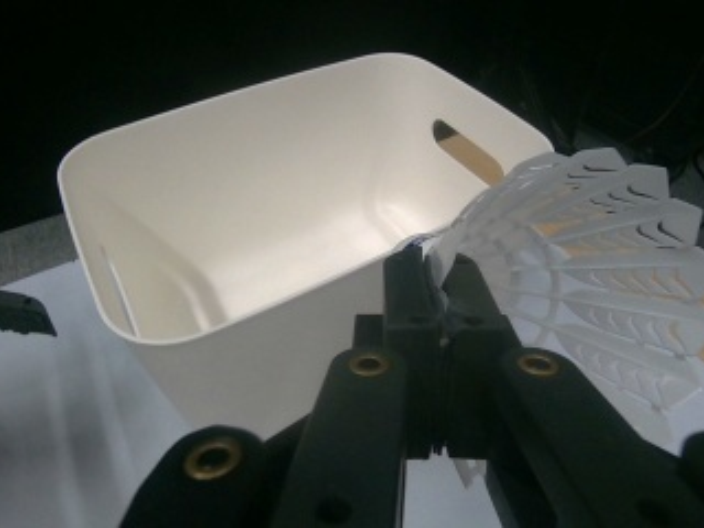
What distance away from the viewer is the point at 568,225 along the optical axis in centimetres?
14.5

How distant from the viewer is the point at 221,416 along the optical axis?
0.851ft

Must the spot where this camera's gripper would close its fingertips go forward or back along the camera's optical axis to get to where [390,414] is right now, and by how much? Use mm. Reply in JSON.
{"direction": "back", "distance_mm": 50}

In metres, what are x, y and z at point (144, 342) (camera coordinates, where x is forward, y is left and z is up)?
(0.193, 0.082, -0.031)

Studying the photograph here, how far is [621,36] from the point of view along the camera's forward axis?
125.7 cm

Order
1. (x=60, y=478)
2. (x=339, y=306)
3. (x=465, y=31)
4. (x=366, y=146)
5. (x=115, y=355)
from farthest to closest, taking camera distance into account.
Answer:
1. (x=465, y=31)
2. (x=366, y=146)
3. (x=115, y=355)
4. (x=60, y=478)
5. (x=339, y=306)

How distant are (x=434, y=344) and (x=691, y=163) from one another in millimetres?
1869

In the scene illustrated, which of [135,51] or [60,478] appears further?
[135,51]

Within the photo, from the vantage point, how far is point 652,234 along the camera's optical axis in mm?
132

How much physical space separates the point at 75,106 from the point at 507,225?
123.1 centimetres

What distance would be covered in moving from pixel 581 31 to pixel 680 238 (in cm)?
141.2

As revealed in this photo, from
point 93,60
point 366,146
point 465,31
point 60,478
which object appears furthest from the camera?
point 465,31

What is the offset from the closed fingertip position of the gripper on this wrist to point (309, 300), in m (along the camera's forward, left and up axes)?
(0.102, 0.034, -0.010)

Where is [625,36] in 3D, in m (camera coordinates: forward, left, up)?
(1.246, -0.742, 0.617)

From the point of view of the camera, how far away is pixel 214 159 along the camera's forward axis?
347 mm

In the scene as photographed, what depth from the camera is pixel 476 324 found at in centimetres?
8.1

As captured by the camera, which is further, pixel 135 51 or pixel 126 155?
pixel 135 51

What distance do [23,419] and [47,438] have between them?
2.7cm

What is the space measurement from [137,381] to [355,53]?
3.904 ft

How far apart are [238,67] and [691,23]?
111.9 centimetres

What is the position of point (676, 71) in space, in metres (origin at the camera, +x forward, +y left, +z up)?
(1.195, -0.848, 0.503)

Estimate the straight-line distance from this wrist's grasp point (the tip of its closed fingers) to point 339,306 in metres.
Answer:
0.120

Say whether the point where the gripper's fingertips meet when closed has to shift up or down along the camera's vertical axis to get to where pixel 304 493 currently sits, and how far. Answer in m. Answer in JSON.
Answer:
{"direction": "down", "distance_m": 0.018}

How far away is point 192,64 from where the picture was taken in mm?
1159

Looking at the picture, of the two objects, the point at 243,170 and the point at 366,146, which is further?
the point at 366,146

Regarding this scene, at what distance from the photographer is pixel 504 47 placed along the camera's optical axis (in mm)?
1393

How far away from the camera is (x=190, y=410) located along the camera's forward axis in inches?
9.91
